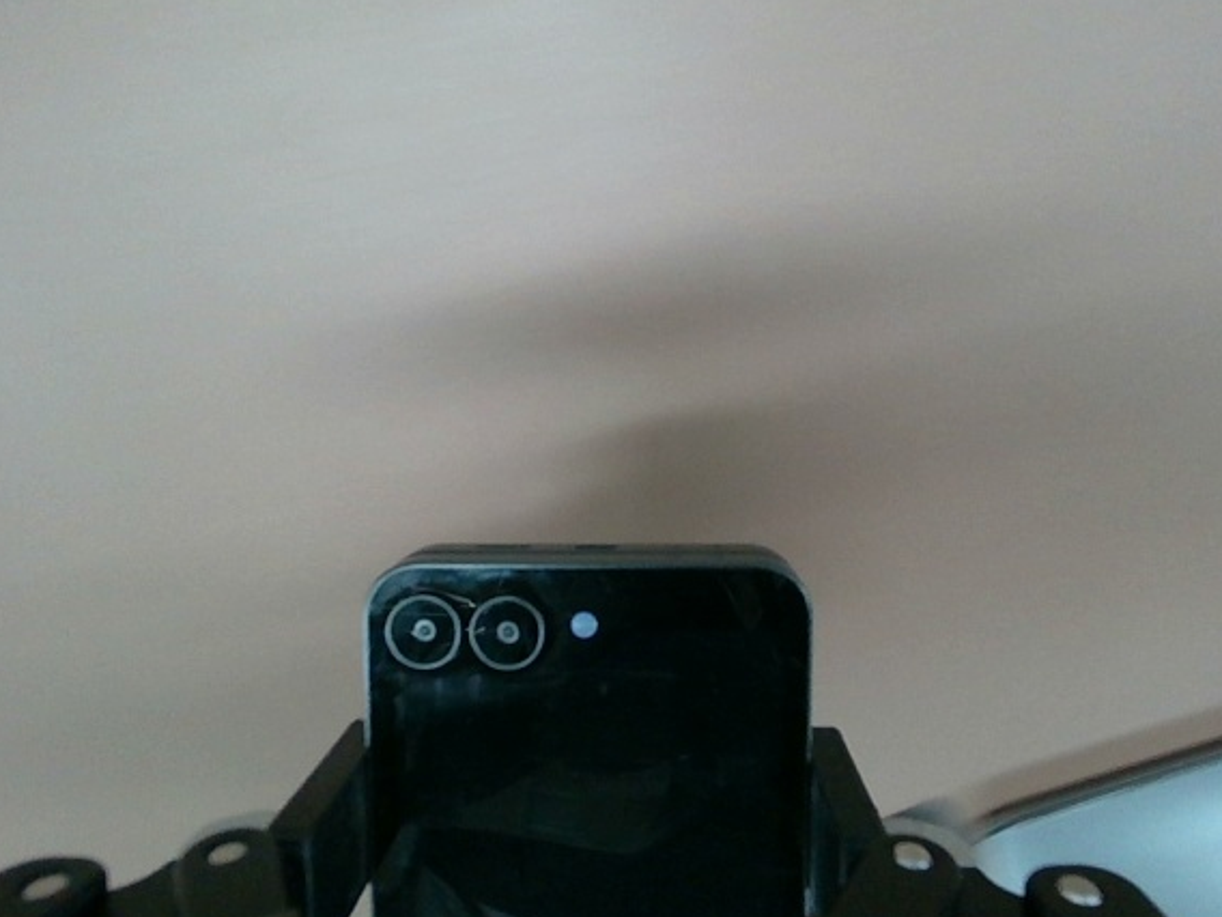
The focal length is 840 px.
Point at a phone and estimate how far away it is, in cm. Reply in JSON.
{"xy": [590, 709], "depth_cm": 13.4}
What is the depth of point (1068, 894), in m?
0.099
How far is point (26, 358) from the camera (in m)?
0.272
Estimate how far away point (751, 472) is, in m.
0.303
